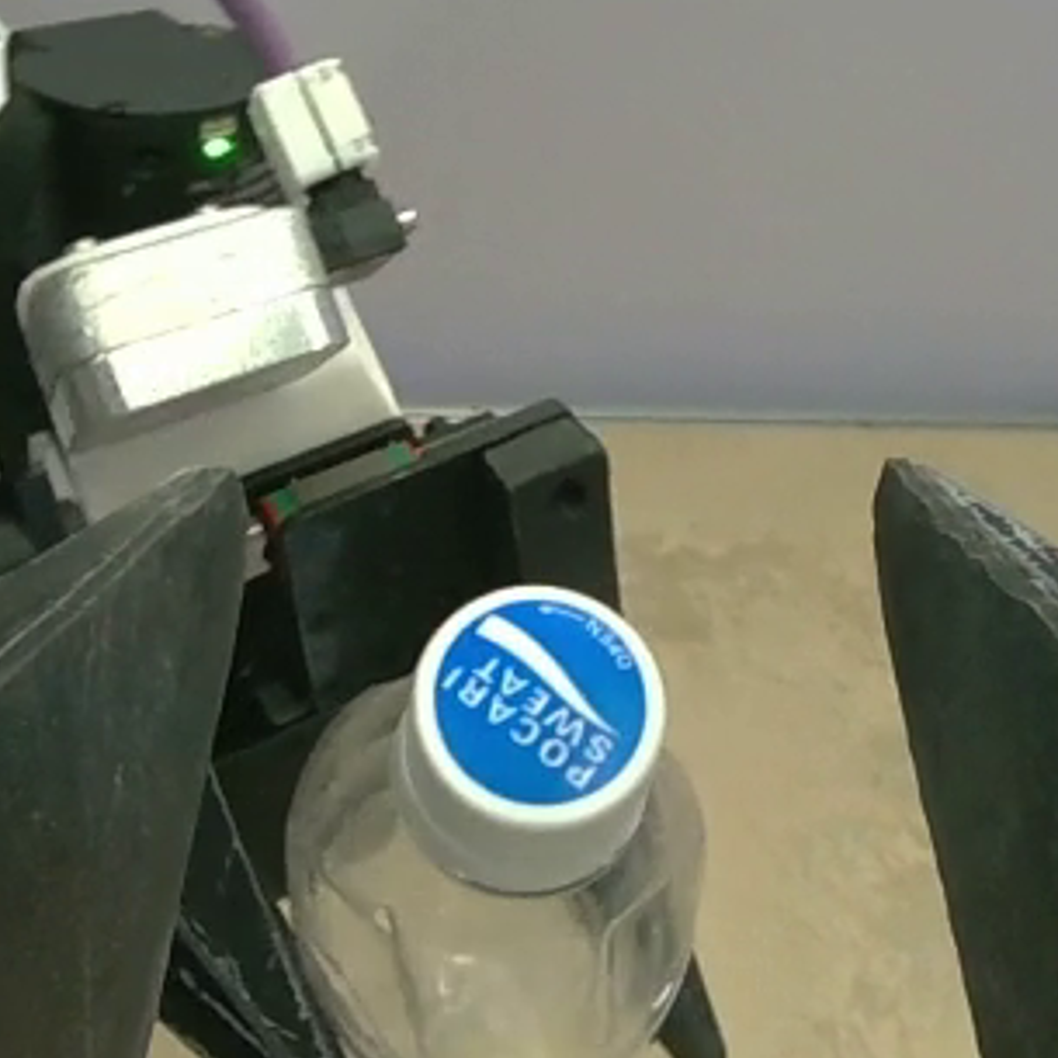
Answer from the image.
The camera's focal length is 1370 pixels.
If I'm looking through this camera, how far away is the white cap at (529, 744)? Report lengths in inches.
5.9 in
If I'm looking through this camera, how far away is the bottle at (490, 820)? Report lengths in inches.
5.8 in
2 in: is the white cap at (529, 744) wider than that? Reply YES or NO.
NO
